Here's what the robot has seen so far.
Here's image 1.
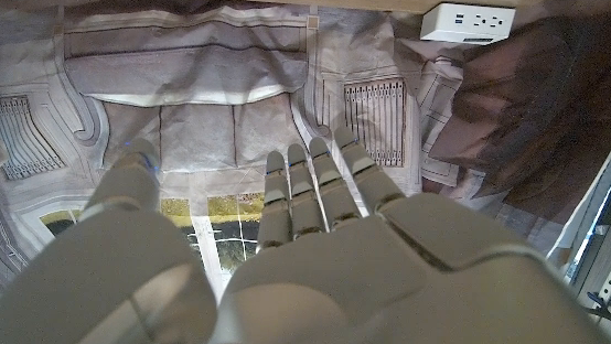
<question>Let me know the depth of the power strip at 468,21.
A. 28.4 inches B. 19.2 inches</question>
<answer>B</answer>
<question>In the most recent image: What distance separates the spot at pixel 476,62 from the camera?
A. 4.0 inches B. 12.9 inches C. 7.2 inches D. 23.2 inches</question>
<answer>D</answer>
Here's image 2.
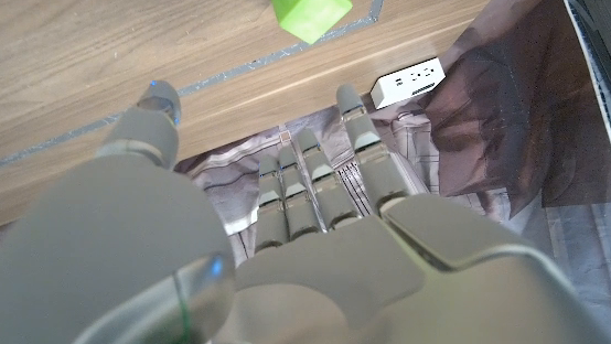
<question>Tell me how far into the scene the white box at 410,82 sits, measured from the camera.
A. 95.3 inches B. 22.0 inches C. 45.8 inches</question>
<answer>B</answer>
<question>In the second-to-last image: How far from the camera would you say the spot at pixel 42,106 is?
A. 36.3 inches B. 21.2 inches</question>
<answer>B</answer>
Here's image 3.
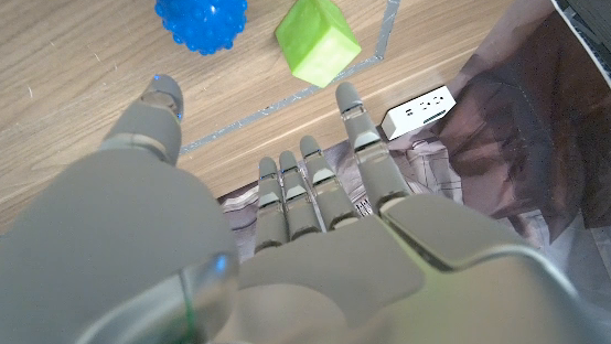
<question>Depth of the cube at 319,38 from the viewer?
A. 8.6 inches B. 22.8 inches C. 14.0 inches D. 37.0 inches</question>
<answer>A</answer>
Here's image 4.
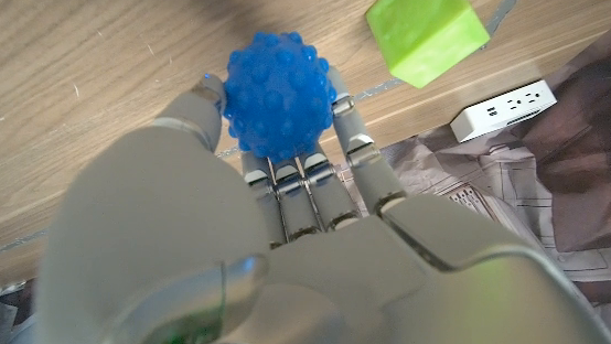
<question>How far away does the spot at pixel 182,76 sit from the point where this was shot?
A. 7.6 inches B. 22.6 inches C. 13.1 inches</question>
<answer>A</answer>
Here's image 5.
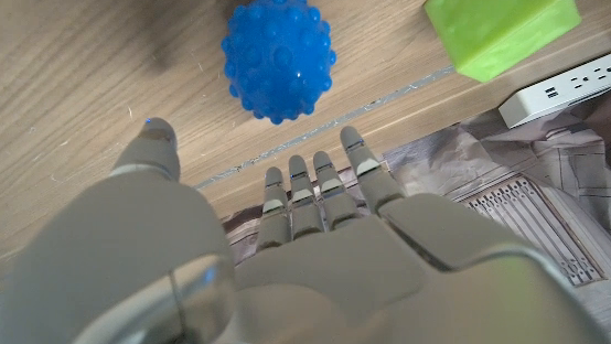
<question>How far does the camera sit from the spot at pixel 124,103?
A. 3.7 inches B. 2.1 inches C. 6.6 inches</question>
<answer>C</answer>
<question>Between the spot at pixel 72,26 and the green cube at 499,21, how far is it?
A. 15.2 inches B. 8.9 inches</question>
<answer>B</answer>
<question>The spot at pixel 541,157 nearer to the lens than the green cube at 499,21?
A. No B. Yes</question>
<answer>A</answer>
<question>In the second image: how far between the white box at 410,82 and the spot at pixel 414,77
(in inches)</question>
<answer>0.5 inches</answer>
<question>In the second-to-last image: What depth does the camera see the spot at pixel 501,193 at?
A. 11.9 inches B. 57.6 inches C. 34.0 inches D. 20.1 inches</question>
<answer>D</answer>
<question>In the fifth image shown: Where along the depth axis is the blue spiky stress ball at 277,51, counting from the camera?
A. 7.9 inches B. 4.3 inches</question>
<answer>B</answer>
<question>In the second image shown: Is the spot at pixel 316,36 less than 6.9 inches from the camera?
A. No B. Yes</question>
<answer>A</answer>
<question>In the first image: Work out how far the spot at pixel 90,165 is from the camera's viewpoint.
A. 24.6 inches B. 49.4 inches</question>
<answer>A</answer>
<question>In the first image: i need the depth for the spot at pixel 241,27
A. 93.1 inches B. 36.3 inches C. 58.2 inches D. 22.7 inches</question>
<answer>D</answer>
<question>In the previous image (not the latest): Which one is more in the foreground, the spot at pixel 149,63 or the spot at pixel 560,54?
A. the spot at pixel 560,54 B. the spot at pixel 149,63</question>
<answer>B</answer>
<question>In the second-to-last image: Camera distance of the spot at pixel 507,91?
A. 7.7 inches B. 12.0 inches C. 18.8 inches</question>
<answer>C</answer>
